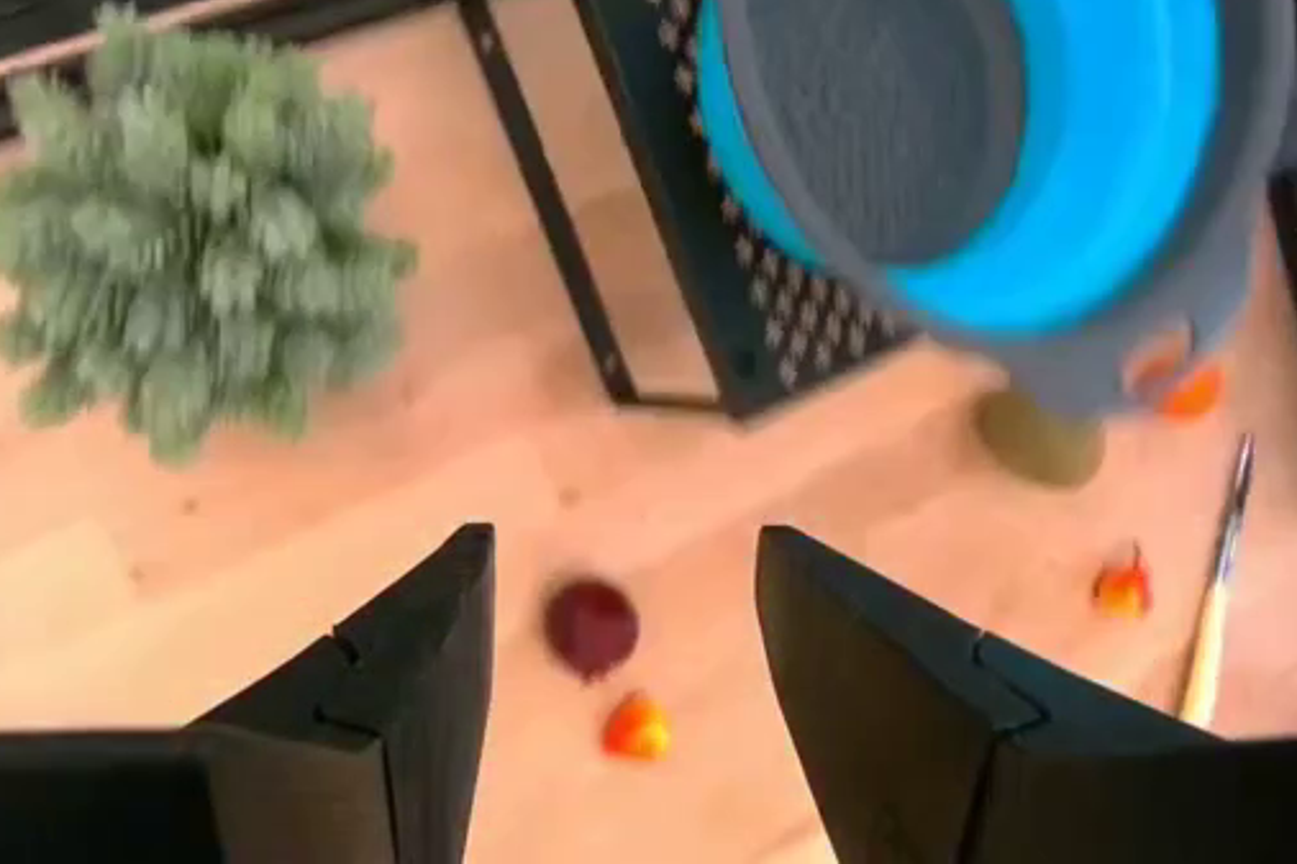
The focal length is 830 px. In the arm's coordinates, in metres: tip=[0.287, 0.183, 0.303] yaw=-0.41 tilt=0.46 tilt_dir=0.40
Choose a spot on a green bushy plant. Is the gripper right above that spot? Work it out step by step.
Green bushy plant: pixel (198, 270)
Going straight down, the gripper lands at: (363, 440)
Gap right in the picture ~ -0.064 m
Gap up in the picture ~ 0.059 m
Picture right, in the arm's axes = (cos(yaw), sin(yaw)) = (cos(-0.41), sin(-0.41)) = (0.917, -0.399)
Picture up, in the arm's axes = (-sin(yaw), cos(yaw)) = (0.399, 0.917)
Move = gap right * picture right + gap up * picture up = -0.064 * (0.917, -0.399) + 0.059 * (0.399, 0.917) = (-0.035, 0.080) m
Goal = tip + move = (0.287, 0.183) + (-0.035, 0.080) = (0.252, 0.263) m
Distance to move = sqrt((-0.035)**2 + 0.080**2) = 0.087 m
Lined up (within 0.02 m)? 0.087 >= 0.02, so no
